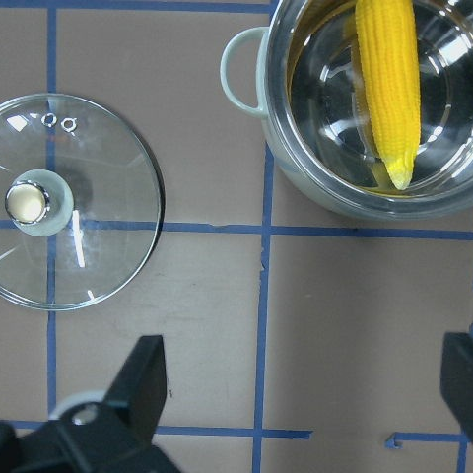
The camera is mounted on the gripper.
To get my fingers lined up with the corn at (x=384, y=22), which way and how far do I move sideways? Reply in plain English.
The lateral offset of the corn at (x=384, y=22) from the gripper fingertips is 8.1 cm right.
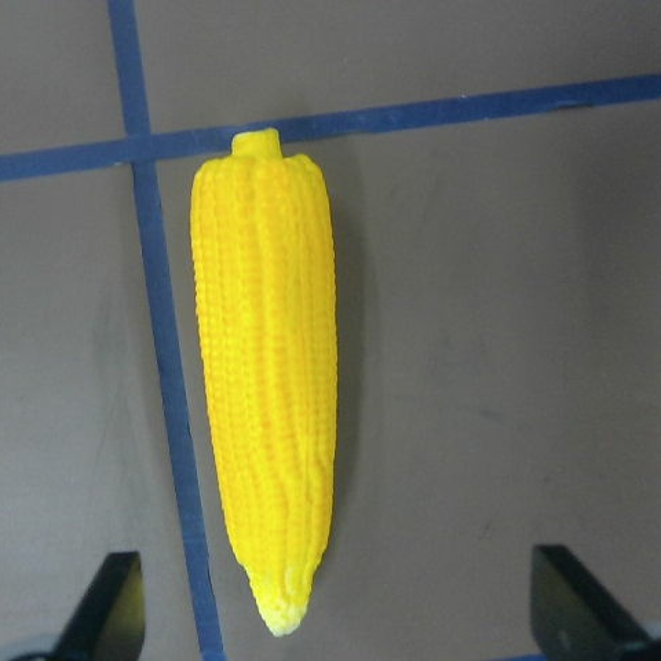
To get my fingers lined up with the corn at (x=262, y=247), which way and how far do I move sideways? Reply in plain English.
The lateral offset of the corn at (x=262, y=247) from the gripper fingertips is 2.0 cm left.
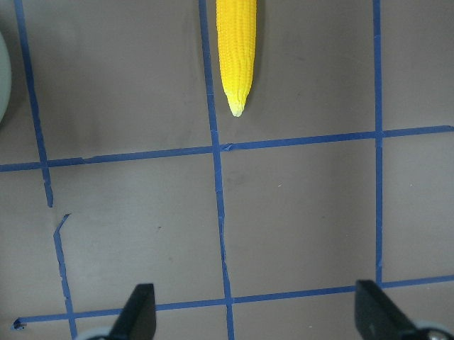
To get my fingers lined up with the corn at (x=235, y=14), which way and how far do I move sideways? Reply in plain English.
The lateral offset of the corn at (x=235, y=14) from the gripper fingertips is 0.5 cm left.
